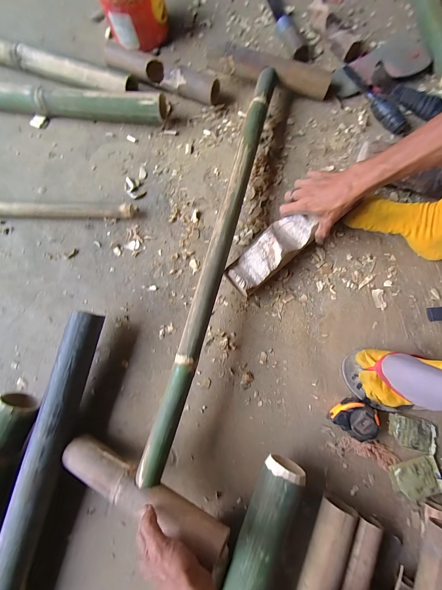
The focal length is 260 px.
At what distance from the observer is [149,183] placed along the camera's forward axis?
571 mm

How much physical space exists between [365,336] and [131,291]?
45.7 centimetres

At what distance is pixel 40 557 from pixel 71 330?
0.341 metres

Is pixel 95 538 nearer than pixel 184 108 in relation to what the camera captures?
Yes

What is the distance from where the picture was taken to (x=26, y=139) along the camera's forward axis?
1.971 feet

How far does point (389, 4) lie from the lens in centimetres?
61.9

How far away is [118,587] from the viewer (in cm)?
40.6

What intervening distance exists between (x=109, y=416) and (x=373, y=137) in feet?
2.540

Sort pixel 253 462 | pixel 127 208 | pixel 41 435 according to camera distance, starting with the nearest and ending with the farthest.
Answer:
1. pixel 41 435
2. pixel 253 462
3. pixel 127 208

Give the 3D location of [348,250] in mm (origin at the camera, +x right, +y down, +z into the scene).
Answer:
(255, -88, 521)

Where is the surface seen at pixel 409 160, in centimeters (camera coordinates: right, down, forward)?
(24.0, -17.1, 33.3)

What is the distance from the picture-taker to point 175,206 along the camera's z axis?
56.2 centimetres

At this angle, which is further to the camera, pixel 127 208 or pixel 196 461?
pixel 127 208

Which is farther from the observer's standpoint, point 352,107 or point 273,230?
point 352,107

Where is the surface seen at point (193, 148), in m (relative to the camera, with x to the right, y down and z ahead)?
(-0.061, -0.327, 0.583)

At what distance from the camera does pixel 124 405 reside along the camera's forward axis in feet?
1.553

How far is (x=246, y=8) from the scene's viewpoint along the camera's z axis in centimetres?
66.1

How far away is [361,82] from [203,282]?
0.584 m

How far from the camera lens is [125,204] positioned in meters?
0.526

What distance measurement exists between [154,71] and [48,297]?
553 mm

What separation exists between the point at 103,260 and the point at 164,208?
0.168 meters

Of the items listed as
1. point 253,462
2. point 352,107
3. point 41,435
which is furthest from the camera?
point 352,107

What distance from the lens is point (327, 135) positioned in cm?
57.4
